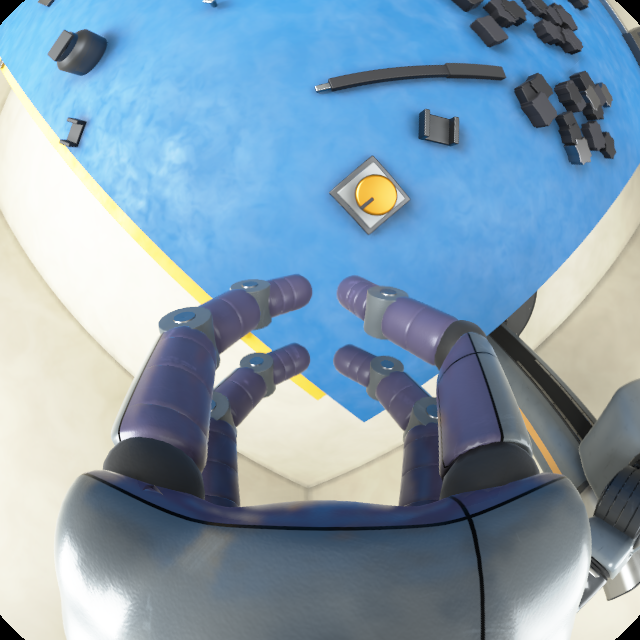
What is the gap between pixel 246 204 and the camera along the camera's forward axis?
13.05 inches

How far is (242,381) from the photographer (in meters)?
0.124

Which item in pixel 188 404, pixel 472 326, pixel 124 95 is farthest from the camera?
pixel 124 95

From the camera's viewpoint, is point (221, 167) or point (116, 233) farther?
point (116, 233)

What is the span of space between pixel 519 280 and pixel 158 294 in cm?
144.6

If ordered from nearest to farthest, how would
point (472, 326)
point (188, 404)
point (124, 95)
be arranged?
point (188, 404)
point (472, 326)
point (124, 95)

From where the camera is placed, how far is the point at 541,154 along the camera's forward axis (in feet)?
0.873

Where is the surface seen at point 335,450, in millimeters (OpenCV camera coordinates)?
(110, 923, 1699)

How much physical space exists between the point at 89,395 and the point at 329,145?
1732 mm

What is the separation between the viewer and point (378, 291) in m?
0.117

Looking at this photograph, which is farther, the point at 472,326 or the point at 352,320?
the point at 352,320

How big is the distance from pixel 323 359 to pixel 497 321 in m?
0.330

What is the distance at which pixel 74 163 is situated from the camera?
31.4 centimetres

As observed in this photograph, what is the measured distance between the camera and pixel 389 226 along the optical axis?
13.54 inches

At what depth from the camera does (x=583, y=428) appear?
0.382m

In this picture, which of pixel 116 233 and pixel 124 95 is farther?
pixel 116 233

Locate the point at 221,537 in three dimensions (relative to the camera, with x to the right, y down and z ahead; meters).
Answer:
(-0.012, 0.027, 0.023)

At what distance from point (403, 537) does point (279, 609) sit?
0.055ft

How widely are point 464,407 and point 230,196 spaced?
0.371m

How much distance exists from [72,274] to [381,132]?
1843 millimetres

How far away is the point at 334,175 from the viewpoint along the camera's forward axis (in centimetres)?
31.4

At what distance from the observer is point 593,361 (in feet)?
2.951

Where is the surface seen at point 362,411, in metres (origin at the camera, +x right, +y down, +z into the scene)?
(0.086, 0.184, 0.502)
